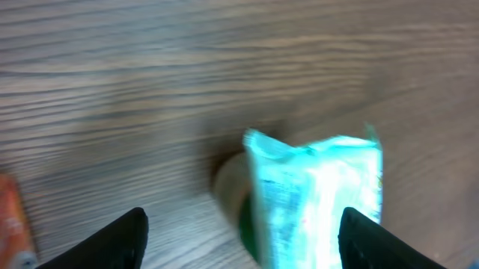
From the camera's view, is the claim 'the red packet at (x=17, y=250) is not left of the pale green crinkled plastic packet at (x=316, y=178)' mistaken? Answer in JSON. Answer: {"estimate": "yes"}
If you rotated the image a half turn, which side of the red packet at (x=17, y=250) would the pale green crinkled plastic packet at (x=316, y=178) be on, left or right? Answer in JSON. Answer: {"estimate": "left"}
